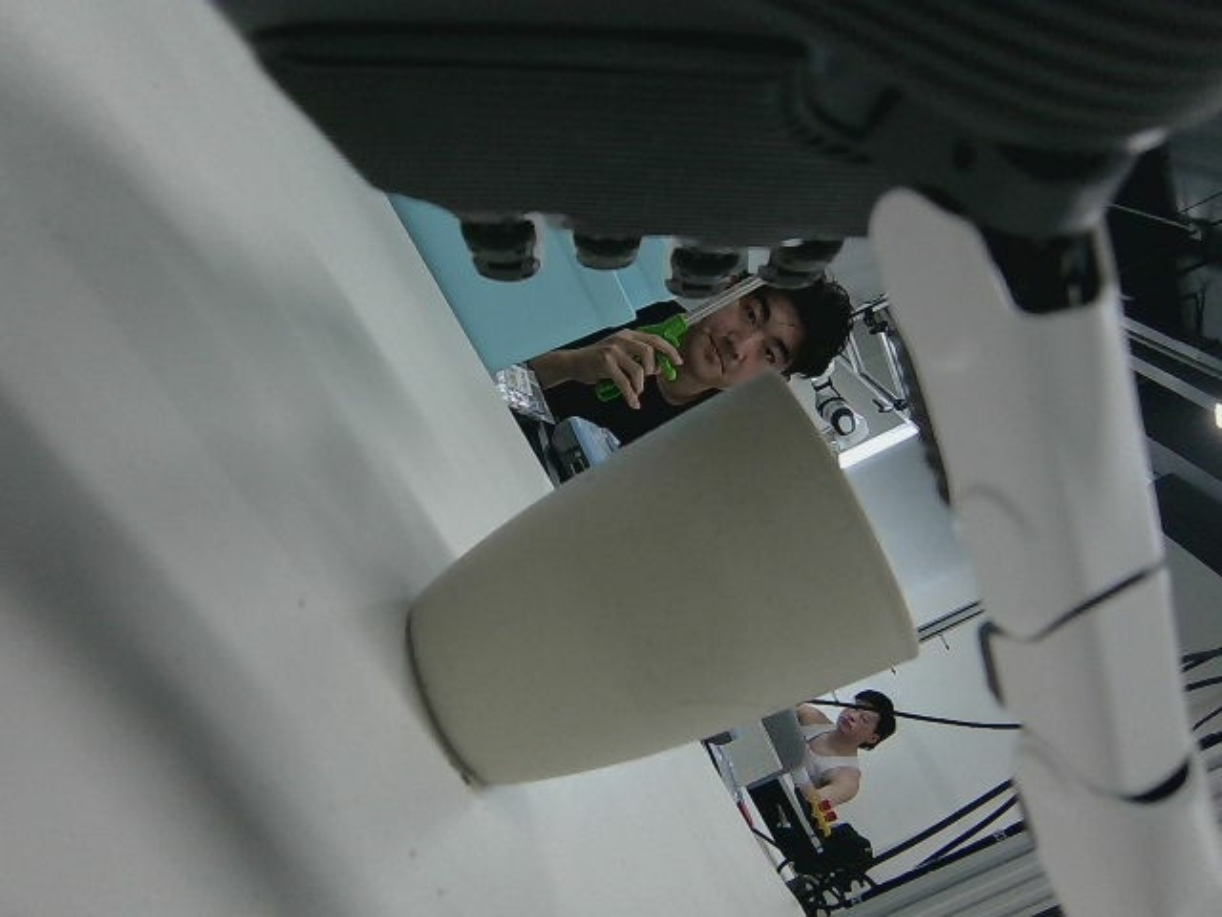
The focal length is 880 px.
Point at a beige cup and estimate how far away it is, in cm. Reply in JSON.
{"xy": [701, 583], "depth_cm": 18.2}
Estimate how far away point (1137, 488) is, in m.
0.078
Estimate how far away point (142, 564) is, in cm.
12.9
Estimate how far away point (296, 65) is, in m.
0.078
